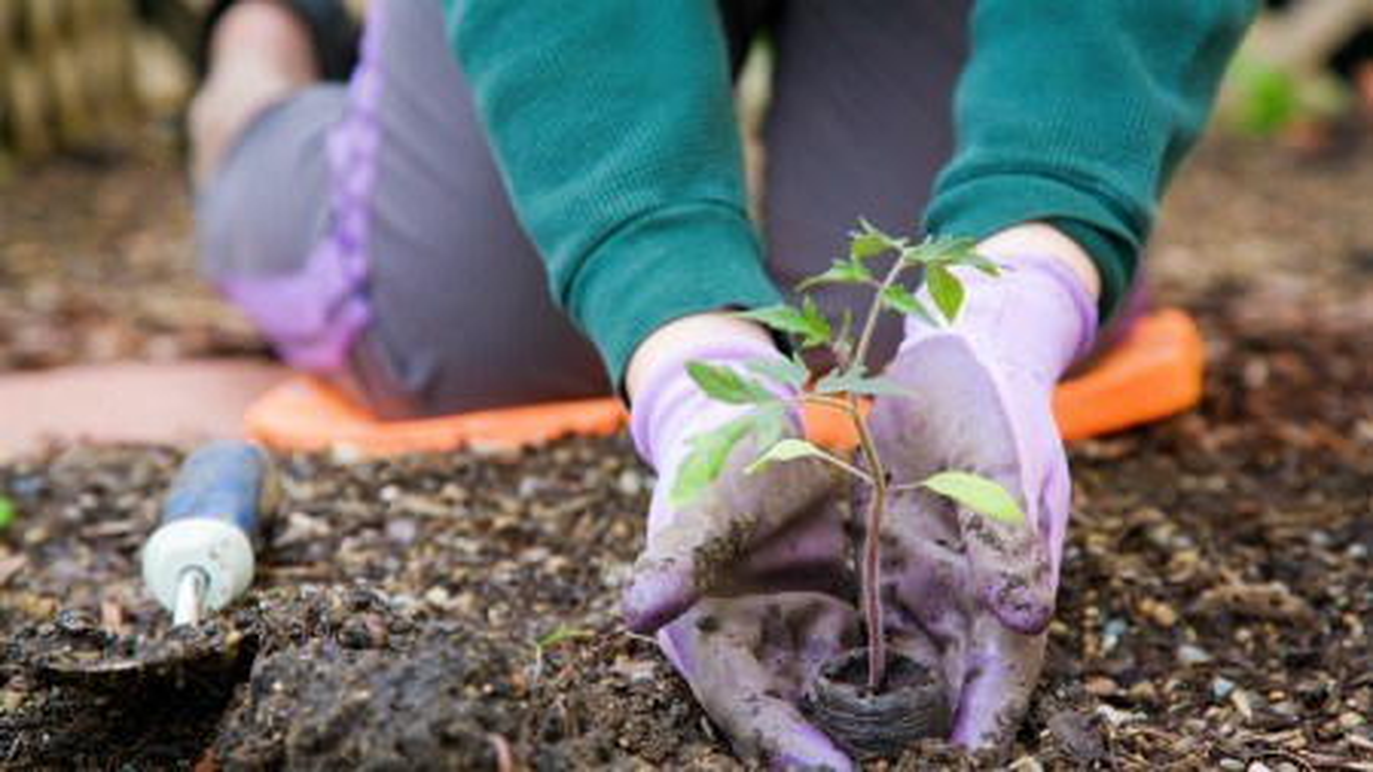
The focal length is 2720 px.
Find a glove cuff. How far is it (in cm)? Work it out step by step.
Pixel: (1020, 312)
Endpoints: (907, 318), (1093, 315)
Size in pixels = sqrt((1093 - 907)**2 + (318 - 315)**2) = 186 px
Physical size ~ 7.8 cm
Depth = focal length * physical size / size in pixels = 2720 * 7.8 / 186 = 114.1 cm
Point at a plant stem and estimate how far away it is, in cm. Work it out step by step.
Pixel: (877, 505)
Endpoints: (874, 691), (898, 257)
Size in pixels = sqrt((898 - 874)**2 + (691 - 257)**2) = 435 px
Physical size ~ 16.4 cm
Depth = focal length * physical size / size in pixels = 2720 * 16.4 / 435 = 102.5 cm
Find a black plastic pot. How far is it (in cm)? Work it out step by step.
Pixel: (880, 709)
Endpoints: (813, 700), (947, 712)
Size in pixels = sqrt((947 - 813)**2 + (712 - 700)**2) = 135 px
Physical size ~ 5.1 cm
Depth = focal length * physical size / size in pixels = 2720 * 5.1 / 135 = 102.8 cm
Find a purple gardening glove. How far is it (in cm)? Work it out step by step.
Pixel: (999, 440)
Endpoints: (956, 739), (1005, 263)
Size in pixels = sqrt((1005 - 956)**2 + (739 - 263)**2) = 479 px
Physical size ~ 19.0 cm
Depth = focal length * physical size / size in pixels = 2720 * 19.0 / 479 = 107.9 cm
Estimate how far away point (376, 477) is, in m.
1.397
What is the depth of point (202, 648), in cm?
103.7
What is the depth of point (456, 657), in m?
0.966
